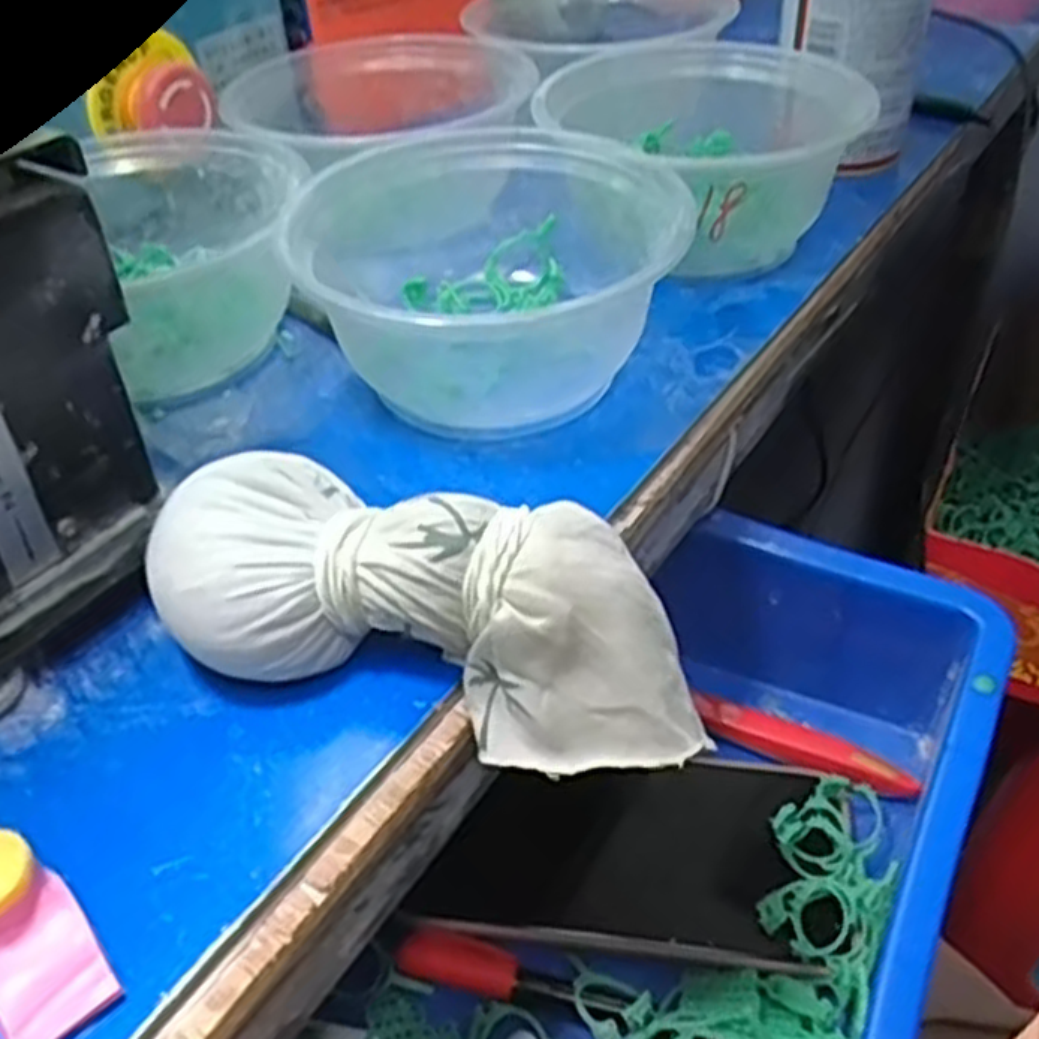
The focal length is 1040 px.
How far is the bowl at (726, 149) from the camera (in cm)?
45.0
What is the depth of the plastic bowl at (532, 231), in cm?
37.6
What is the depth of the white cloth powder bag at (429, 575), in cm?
26.7
